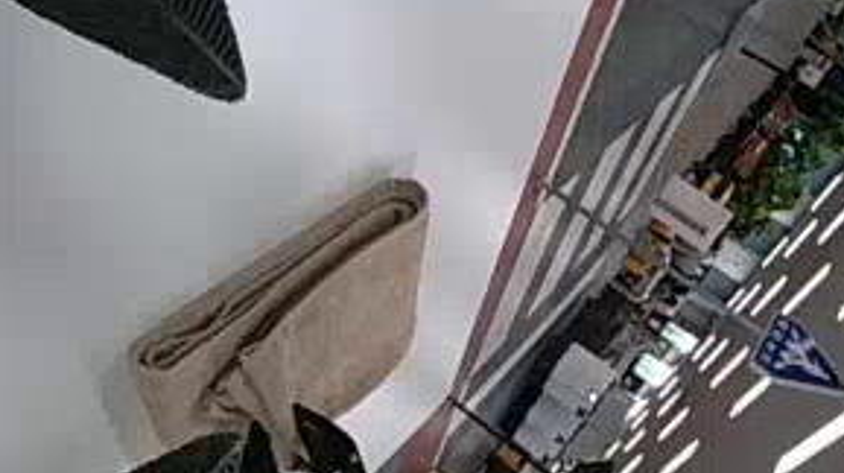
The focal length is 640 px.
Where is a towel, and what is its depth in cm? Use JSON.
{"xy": [296, 334], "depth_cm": 39.2}
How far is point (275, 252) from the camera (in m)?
0.38
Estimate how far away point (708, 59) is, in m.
5.76
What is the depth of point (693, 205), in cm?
765.8
